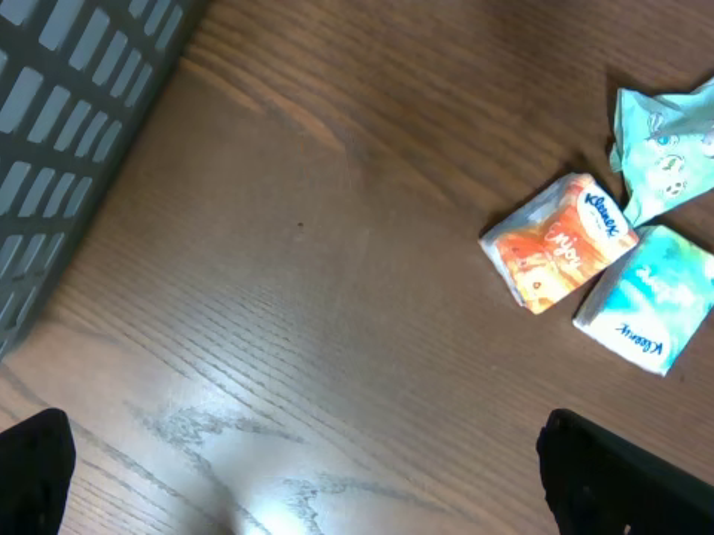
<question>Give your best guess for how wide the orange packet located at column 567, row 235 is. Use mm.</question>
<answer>Close to 75mm.</answer>
